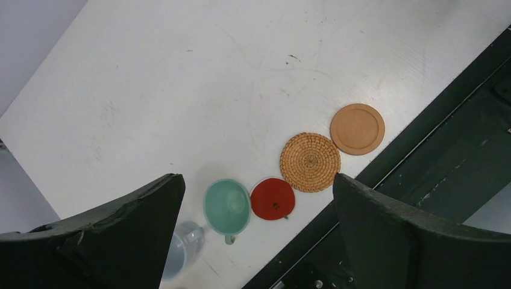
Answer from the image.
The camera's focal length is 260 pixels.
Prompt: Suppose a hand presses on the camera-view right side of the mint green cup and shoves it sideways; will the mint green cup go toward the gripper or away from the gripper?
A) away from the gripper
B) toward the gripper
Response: A)

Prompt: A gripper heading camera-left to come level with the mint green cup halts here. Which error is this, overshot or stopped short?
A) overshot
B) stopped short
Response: B)

